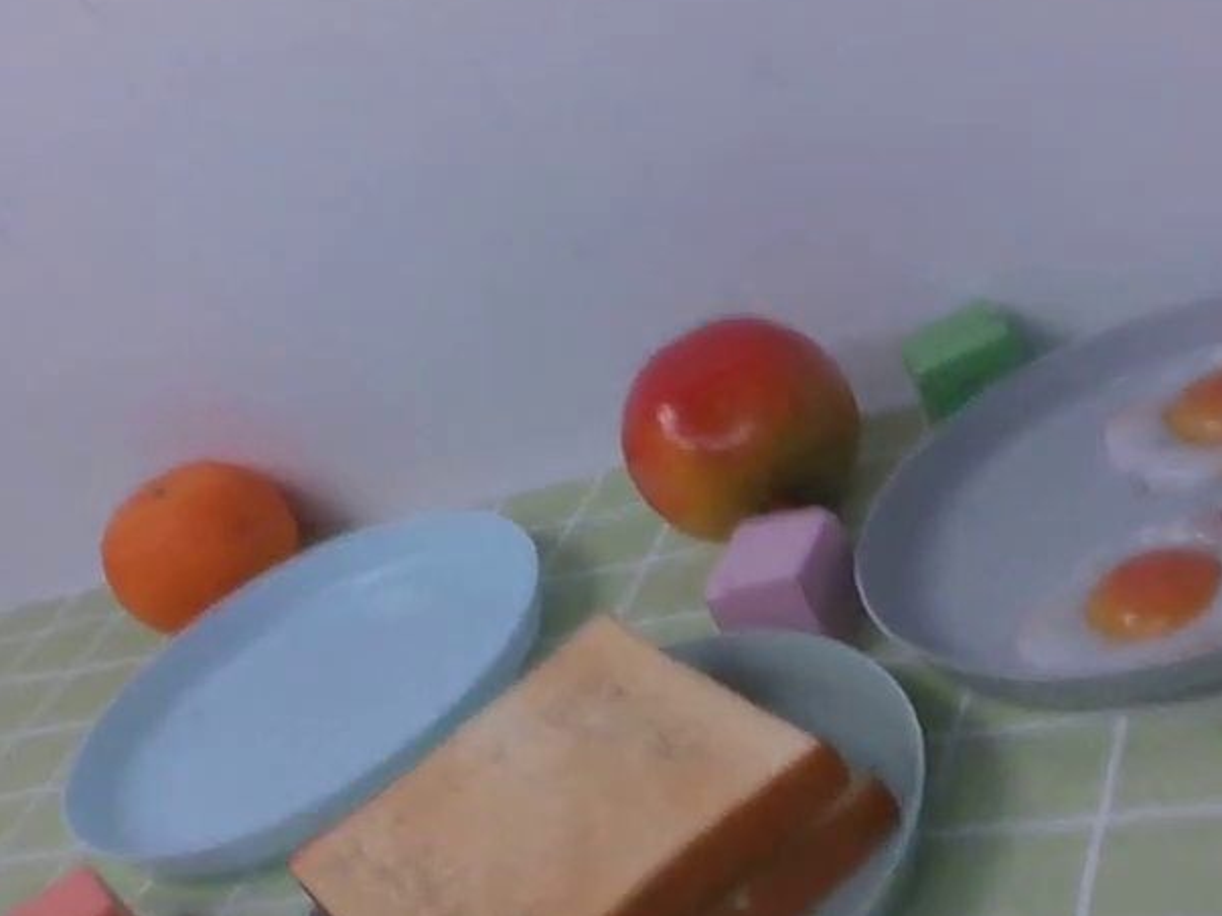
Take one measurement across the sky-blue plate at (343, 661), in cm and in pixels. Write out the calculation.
Physical span ≈ 18.7 cm
Opposite edges: (91, 849), (524, 531)
Span in the image = √((524 - 91)² + (849 - 531)²) = 537 px
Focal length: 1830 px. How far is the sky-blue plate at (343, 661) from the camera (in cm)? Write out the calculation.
Depth = focal length × physical span / span in the image = 1830 × 18.7 / 537 = 63.7 cm
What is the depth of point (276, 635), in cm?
72.0
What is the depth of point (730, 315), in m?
0.66
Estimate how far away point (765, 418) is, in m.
0.58
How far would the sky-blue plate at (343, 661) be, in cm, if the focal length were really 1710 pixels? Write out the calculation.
Depth = focal length × physical span / span in the image = 1710 × 18.7 / 537 = 59.5 cm
